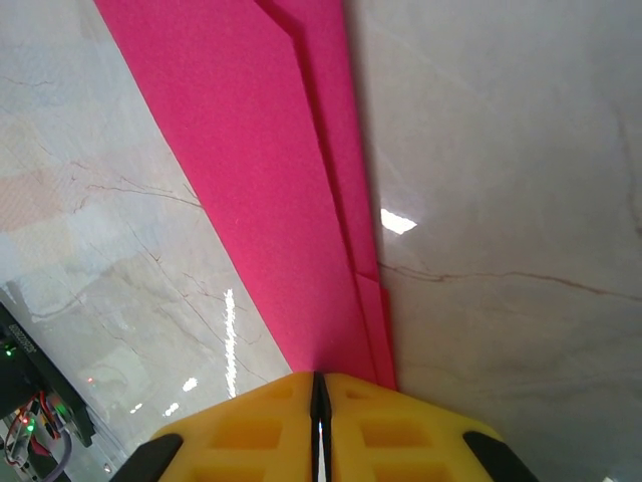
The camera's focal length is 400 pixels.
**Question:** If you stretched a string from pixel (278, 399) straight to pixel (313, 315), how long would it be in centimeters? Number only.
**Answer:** 1.9

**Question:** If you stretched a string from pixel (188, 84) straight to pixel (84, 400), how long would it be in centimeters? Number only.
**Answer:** 33.8

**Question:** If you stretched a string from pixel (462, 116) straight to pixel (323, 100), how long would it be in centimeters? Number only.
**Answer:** 2.2

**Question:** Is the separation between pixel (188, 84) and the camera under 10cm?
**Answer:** yes

